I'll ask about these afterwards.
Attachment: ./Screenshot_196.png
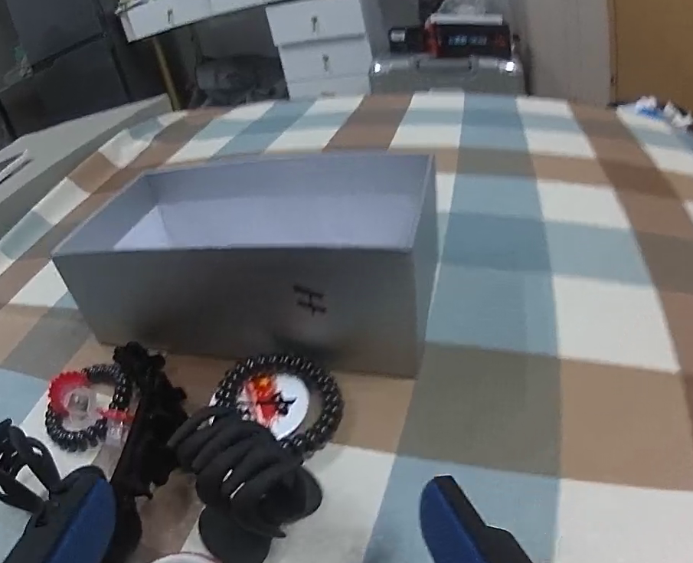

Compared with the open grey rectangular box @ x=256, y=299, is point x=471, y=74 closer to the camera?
no
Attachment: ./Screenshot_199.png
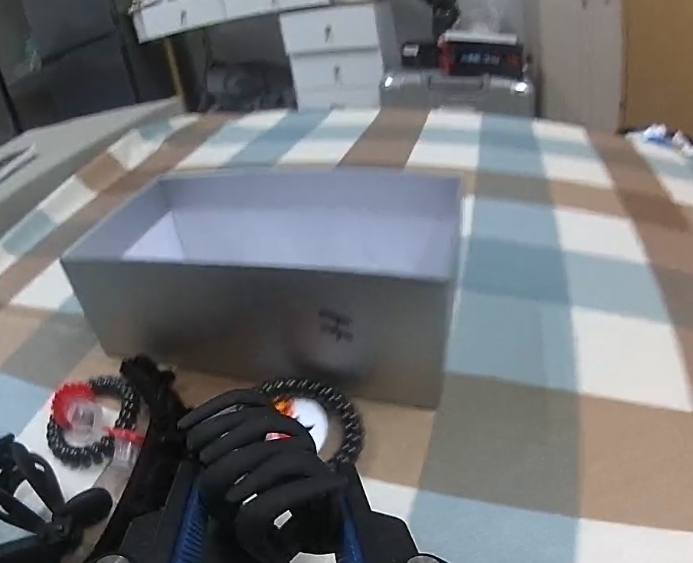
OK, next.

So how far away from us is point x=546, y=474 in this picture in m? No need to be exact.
0.16 m
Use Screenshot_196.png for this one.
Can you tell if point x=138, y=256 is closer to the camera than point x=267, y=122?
yes
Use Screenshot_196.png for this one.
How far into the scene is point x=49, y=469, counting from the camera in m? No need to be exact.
0.14 m
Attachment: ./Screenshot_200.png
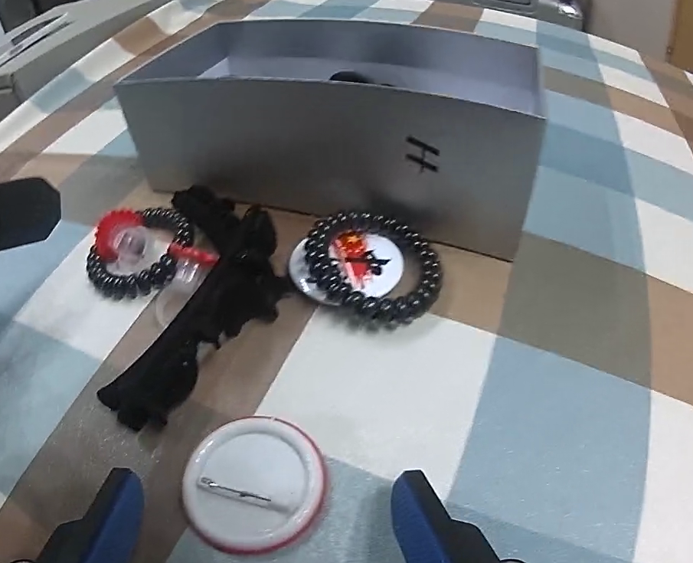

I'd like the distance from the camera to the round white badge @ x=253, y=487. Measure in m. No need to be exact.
0.12 m
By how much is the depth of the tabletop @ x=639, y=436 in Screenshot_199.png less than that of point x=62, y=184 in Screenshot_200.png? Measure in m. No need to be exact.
0.08 m
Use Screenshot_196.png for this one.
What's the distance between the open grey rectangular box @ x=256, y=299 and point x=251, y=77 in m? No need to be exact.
1.96 m
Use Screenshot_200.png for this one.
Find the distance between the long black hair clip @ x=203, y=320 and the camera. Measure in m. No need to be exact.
0.15 m
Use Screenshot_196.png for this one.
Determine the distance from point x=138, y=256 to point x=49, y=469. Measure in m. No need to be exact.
0.10 m
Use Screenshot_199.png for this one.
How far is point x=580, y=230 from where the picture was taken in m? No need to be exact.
0.31 m
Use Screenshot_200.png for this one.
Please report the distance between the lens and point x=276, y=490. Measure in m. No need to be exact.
0.12 m
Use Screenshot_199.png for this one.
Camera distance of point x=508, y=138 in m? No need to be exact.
0.48 m
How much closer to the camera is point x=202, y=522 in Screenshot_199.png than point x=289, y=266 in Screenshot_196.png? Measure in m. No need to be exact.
0.09 m
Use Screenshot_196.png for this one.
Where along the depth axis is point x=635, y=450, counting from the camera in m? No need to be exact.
0.15 m
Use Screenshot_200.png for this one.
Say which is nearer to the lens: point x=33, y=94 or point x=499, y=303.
point x=499, y=303
